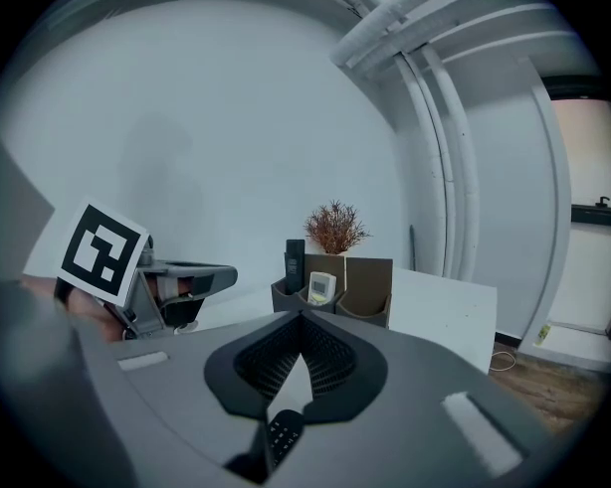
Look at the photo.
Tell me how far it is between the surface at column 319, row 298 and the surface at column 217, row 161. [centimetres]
53.1 cm

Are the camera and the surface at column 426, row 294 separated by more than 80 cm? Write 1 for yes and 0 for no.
0

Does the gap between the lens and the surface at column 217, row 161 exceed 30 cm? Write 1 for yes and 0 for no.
1

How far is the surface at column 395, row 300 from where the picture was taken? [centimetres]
35.2 cm

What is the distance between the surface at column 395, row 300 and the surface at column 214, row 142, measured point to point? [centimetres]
75.1 cm

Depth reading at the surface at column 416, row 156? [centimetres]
84.4 cm

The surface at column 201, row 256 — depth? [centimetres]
44.5 cm

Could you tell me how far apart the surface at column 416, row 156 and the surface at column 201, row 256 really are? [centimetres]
139.1 cm

